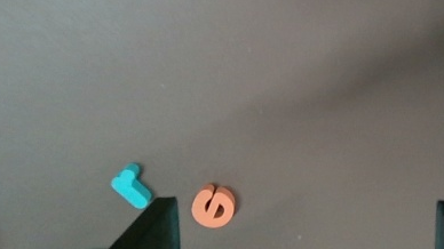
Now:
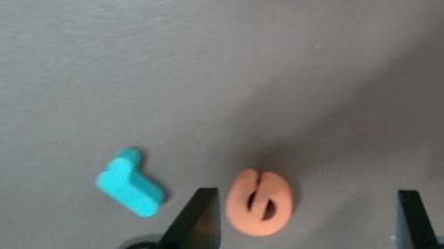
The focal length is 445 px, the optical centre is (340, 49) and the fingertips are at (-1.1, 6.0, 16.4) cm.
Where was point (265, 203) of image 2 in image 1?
[216, 206]
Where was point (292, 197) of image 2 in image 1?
[234, 203]
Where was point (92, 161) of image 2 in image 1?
[108, 169]
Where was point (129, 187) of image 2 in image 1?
[131, 189]
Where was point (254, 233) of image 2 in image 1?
[209, 226]
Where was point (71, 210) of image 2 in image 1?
[90, 200]
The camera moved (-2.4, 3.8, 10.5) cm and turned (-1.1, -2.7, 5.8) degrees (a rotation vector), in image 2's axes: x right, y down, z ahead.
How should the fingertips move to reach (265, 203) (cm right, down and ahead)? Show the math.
In image 1: (216, 206)
Lens distortion: small
Without the rotation = (216, 206) rotated by (1.1, 2.7, -5.8) degrees = (255, 205)
Parallax in x = 255 - 265 = -10 px
Pixels from centre = 255 - 340 = -85 px
Depth = (focal length * move right - pixels from centre * move ahead) / parallax = (445 * (-2.4) - (-85) * 10.5) / (-10) = (-1068 - (-892.5)) / (-10) = -175.5 / (-10) = 17.6 cm
Right of the camera = (x - centre x) * depth / focal length = (265 - 340) * 17.6 / 445 = -3.0 cm
Down from the camera = (y - centre y) * depth / focal length = (203 - 49) * 17.6 / 445 = 6.1 cm
From the fingertips = (right, down, depth) - fingertips = (-3.0, 6.1, 17.6) - (-1.1, 6.0, 16.4) = (-1.9, 0.1, 1.2) cm
Between the fingers? maybe
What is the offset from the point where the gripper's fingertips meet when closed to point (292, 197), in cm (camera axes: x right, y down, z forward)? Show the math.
In image 1: (234, 203)
Lens distortion: small
Without the rotation = (234, 203) rotated by (1.1, 2.7, -5.8) degrees = (272, 201)
Parallax in x = 272 - 292 = -20 px
Pixels from centre = 272 - 340 = -68 px
Depth = (focal length * move right - pixels from centre * move ahead) / parallax = (445 * (-2.4) - (-68) * 10.5) / (-20) = (-1068 - (-714)) / (-20) = -354 / (-20) = 17.7 cm
Right of the camera = (x - centre x) * depth / focal length = (292 - 340) * 17.7 / 445 = -1.9 cm
Down from the camera = (y - centre y) * depth / focal length = (197 - 49) * 17.7 / 445 = 5.9 cm
From the fingertips = (right, down, depth) - fingertips = (-1.9, 5.9, 17.7) - (-1.1, 6.0, 16.4) = (-0.8, -0.1, 1.3) cm
Between the fingers? maybe
